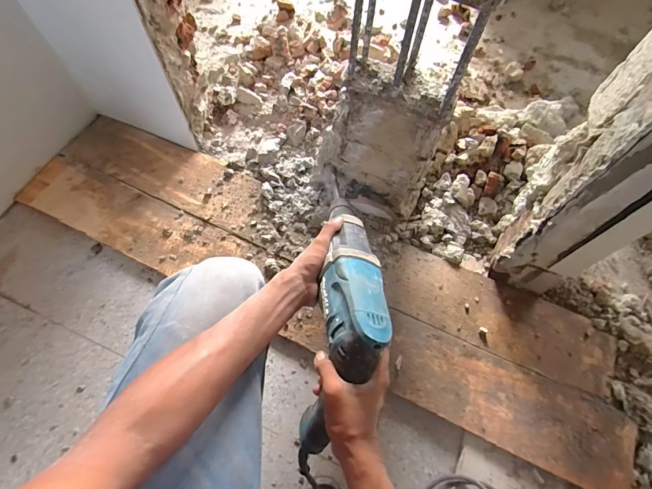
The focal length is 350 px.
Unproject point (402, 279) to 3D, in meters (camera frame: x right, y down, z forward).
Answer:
(0.161, 0.074, 0.753)

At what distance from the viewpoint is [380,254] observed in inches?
30.55

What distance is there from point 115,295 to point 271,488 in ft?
1.59

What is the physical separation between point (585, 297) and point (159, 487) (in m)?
0.81

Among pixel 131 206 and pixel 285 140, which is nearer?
pixel 131 206

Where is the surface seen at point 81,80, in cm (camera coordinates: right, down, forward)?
(-58.1, -38.9, 84.2)

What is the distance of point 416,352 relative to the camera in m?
0.69

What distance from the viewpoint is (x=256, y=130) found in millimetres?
948

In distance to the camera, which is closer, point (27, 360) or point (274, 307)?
point (274, 307)

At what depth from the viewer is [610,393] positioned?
2.134 feet

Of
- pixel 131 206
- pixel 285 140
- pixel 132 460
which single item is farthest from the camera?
pixel 285 140

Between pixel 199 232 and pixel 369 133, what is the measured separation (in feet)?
1.41

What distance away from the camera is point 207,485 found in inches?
14.38

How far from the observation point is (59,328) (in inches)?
28.00

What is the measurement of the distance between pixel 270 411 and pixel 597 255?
622mm

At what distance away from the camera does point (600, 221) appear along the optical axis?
0.52 metres

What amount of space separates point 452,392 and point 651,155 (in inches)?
18.41

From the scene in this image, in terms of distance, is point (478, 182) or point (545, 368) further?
point (478, 182)

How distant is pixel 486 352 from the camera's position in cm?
68.1

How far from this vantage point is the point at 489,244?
0.80m

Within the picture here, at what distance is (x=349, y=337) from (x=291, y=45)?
916mm

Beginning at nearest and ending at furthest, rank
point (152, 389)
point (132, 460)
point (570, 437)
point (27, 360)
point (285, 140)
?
point (132, 460) → point (152, 389) → point (570, 437) → point (27, 360) → point (285, 140)

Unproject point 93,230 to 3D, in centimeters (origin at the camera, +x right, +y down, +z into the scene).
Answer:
(-51.4, -3.1, 78.4)
